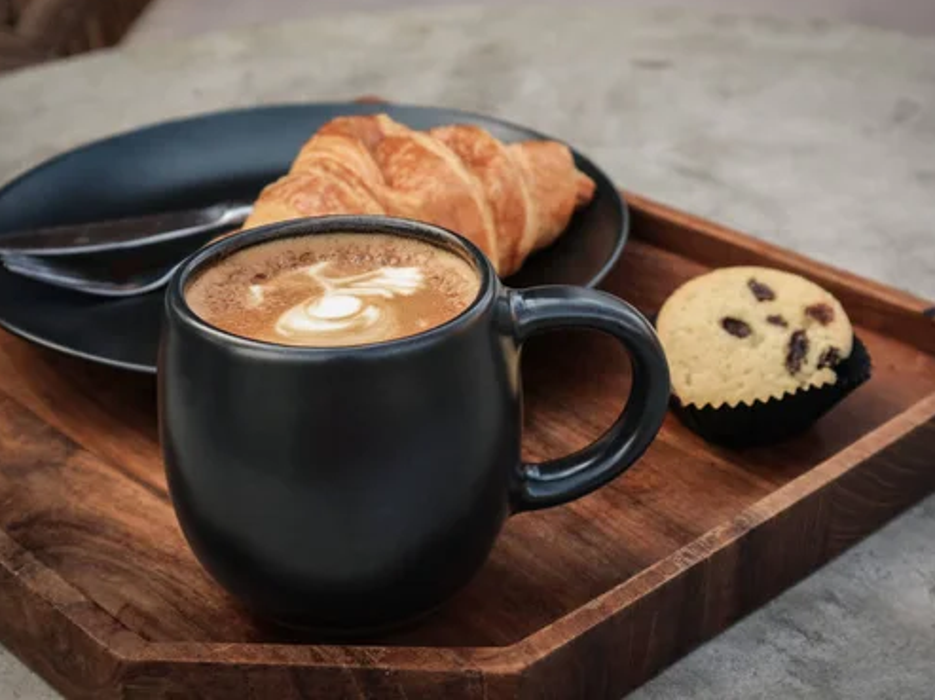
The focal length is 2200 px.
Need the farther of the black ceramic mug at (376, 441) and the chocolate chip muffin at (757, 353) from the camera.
The chocolate chip muffin.
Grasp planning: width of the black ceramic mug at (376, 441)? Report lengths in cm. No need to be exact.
12 centimetres.
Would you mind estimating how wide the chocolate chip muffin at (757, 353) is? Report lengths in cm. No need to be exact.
6 centimetres.
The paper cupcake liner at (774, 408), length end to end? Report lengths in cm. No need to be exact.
5 centimetres.
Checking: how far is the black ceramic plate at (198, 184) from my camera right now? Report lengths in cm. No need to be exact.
77 centimetres.
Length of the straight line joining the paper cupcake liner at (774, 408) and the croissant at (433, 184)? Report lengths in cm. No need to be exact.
14 centimetres.
